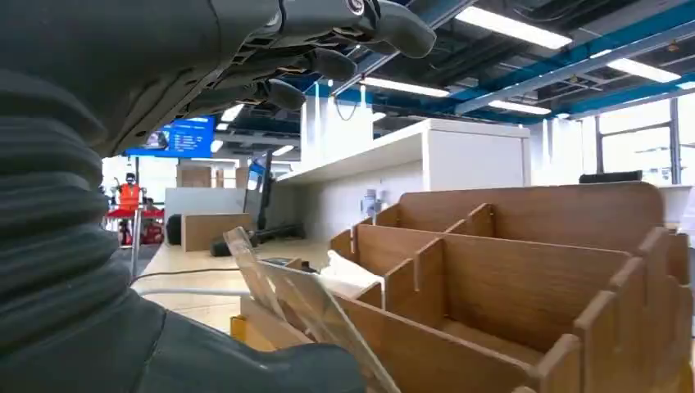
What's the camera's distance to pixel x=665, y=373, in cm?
14.9

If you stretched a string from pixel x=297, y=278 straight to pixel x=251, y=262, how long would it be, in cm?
9.5

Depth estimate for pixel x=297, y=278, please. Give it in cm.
11.4

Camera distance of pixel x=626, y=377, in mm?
129

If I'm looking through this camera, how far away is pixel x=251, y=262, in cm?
20.0

